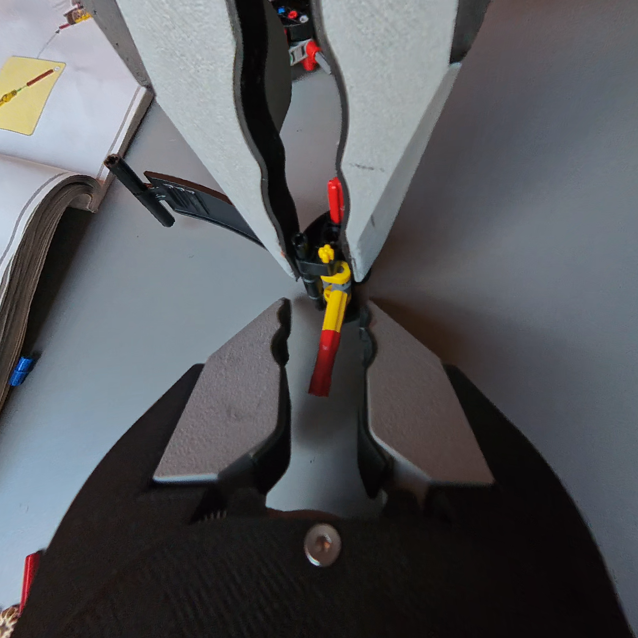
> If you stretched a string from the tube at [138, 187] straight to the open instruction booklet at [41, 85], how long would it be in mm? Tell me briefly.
Approximately 163 millimeters.
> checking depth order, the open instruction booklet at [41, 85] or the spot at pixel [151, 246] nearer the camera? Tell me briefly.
The nearer one is the spot at pixel [151, 246].
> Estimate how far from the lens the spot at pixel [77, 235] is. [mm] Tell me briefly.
I'd say 187 millimeters.
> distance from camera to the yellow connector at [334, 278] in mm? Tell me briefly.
Depth: 110 millimeters.
